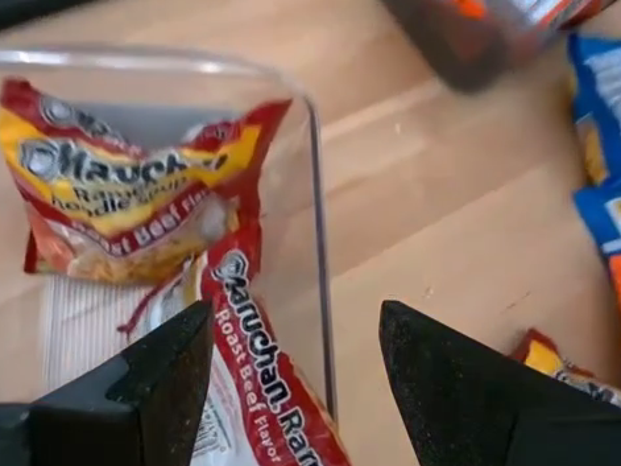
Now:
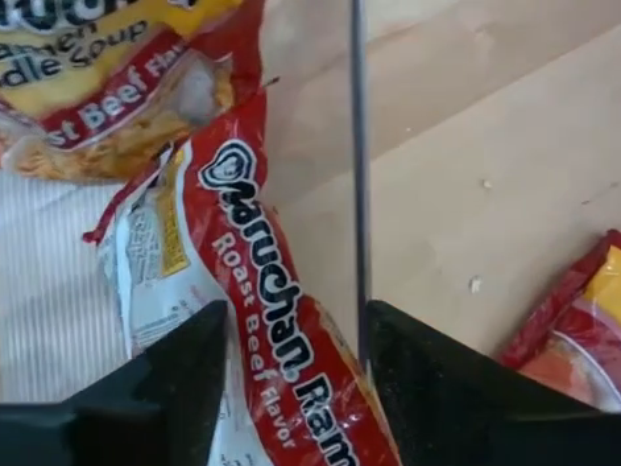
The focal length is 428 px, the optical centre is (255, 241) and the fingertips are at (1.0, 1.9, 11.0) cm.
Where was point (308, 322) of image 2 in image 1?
[285, 371]
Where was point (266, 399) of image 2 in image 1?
[259, 426]
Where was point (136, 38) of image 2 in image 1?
[178, 187]
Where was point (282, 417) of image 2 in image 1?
[270, 439]
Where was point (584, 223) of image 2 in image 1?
[511, 323]
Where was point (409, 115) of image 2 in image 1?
[365, 241]
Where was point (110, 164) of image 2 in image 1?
[147, 270]
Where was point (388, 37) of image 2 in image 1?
[347, 186]
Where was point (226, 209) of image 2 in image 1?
[227, 293]
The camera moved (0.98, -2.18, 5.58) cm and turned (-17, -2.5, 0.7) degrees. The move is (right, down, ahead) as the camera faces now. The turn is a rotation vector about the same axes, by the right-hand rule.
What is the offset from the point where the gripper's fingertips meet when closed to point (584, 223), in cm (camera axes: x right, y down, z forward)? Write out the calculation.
Same point in image 1: (511, 323)
Lens distortion: small
Without the rotation = (511, 323) rotated by (17, 2.5, -0.7) degrees = (534, 192)
Shift in x = 534 - 584 = -50 px
Pixels from centre = 534 - 255 = 279 px
Depth = (focal length × move right - pixels from centre × move ahead) / shift = (428 × 0.98 - 279 × 5.58) / (-50) = (419.44 - 1556.82) / (-50) = -1137.38 / (-50) = 22.7 cm
Right of the camera ≈ 17.7 cm
Down from the camera ≈ -1.0 cm
From the fingertips = (right, down, depth) - fingertips = (17.7, -1.0, 22.7) - (1.0, 1.9, 11.0) = (16.7, -2.9, 11.7) cm
Between the fingers? no
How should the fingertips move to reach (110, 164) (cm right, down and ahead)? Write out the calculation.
Same point in image 1: (147, 270)
Lens distortion: small
Without the rotation = (147, 270) rotated by (17, 2.5, -0.7) degrees = (164, 143)
Shift in x = 164 - 110 = 54 px
Pixels from centre = 164 - 255 = -91 px
Depth = (focal length × move right - pixels from centre × move ahead) / shift = (428 × 0.98 - (-91) × 5.58) / 54 = (419.44 - (-507.78)) / 54 = 927.22 / 54 = 17.2 cm
Right of the camera = (x - centre x) × depth / focal length = (110 - 255) × 17.2 / 428 = -5.8 cm
Down from the camera = (y - centre y) × depth / focal length = (164 - 241) × 17.2 / 428 = -3.1 cm
From the fingertips = (right, down, depth) - fingertips = (-5.8, -3.1, 17.2) - (1.0, 1.9, 11.0) = (-6.8, -5.0, 6.2) cm
Between the fingers? no
